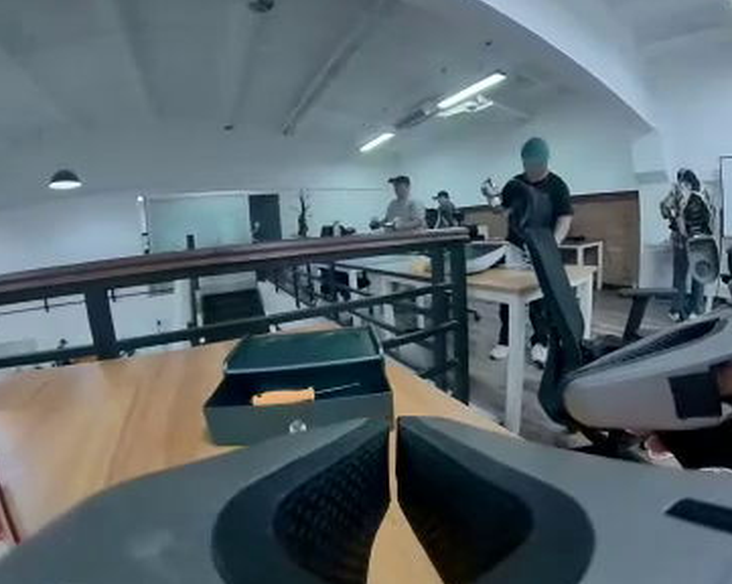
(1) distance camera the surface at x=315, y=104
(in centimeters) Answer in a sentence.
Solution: The z-distance from the camera to the surface at x=315, y=104 is 445.3 centimeters.
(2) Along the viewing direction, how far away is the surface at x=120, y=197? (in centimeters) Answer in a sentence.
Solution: In this image, the depth of the surface at x=120, y=197 is roughly 427.6 centimeters.
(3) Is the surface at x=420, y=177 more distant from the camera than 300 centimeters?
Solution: yes
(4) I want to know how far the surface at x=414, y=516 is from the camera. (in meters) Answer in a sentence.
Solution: In this image, the depth of the surface at x=414, y=516 is roughly 0.097 meters.
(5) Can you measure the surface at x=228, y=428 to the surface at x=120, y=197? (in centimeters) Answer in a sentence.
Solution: A straight line from the surface at x=228, y=428 to the surface at x=120, y=197 would be 581.6 centimeters long.
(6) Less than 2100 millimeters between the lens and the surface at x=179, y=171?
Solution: no
